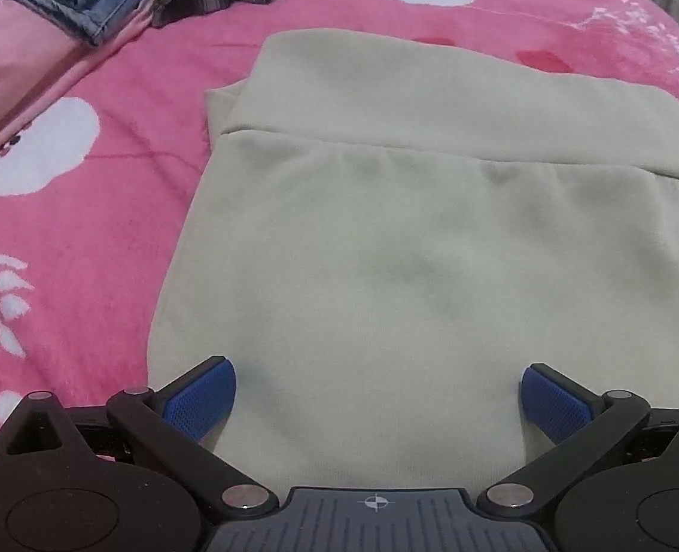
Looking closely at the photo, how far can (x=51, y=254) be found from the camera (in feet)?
0.62

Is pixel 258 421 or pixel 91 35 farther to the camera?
pixel 91 35

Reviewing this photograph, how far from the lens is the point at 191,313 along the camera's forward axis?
0.17 metres

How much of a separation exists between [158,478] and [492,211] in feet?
0.55

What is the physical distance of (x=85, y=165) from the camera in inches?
8.91

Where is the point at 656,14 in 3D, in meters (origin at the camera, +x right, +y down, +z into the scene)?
(0.428, -0.360, 0.421)

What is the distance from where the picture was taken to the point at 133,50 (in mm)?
295

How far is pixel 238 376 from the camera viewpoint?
0.491 ft

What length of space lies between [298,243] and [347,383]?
6.0cm

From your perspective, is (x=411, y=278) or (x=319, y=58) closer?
(x=411, y=278)

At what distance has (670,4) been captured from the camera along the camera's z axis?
114.5 centimetres

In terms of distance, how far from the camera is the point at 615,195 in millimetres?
186

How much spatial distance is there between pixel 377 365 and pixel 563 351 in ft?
0.24

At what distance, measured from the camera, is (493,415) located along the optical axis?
14.2 centimetres

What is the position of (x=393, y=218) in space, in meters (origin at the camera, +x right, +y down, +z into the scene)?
(0.022, -0.024, 0.183)

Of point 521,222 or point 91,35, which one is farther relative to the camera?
point 91,35

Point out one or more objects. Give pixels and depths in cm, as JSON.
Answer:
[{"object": "pink floral blanket", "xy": [78, 251], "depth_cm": 19.1}]

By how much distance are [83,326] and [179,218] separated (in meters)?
0.07
